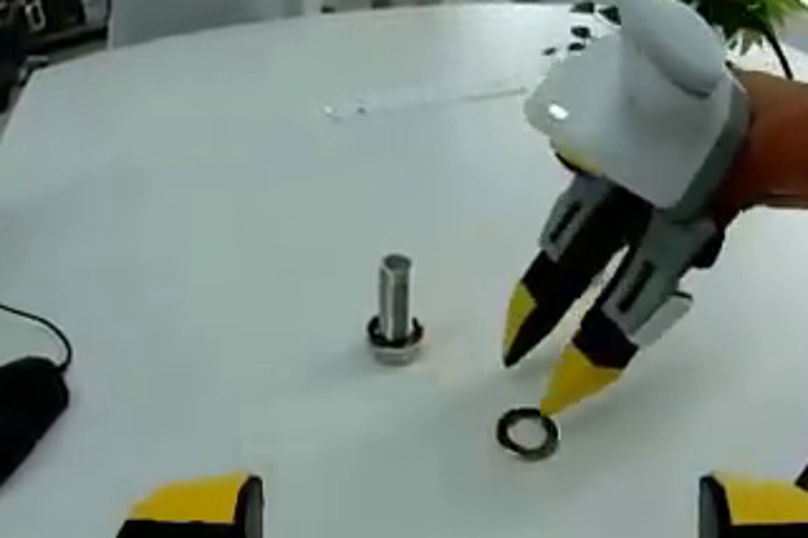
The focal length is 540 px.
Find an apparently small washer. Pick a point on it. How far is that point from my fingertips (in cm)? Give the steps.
Where the fingertips would meet: at (486, 498), depth ≈ 11.6 cm
Apparently small washer: at (508, 420), depth ≈ 29.5 cm
Forward = object depth - fingertip depth = 29.5 - 11.6 = 17.9 cm
Right of the fingertips ≈ 1.8 cm
Down from the fingertips ≈ 4.0 cm
Total distance = √(forward² + right² + down²) = √(17.9² + 1.8² + 4.0²) = 18.4 cm
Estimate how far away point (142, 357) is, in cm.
29.6
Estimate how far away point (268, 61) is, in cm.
80.2
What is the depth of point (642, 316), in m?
0.235
